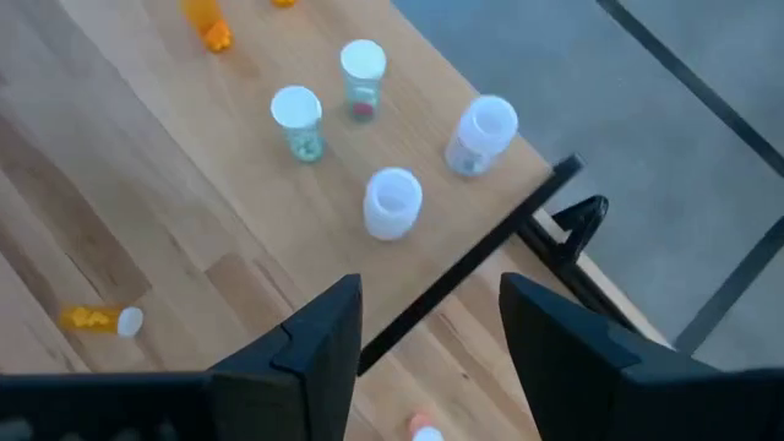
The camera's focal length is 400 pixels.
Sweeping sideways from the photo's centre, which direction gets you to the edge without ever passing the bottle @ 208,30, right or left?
Right
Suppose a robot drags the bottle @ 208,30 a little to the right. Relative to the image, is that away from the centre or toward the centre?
Toward the centre
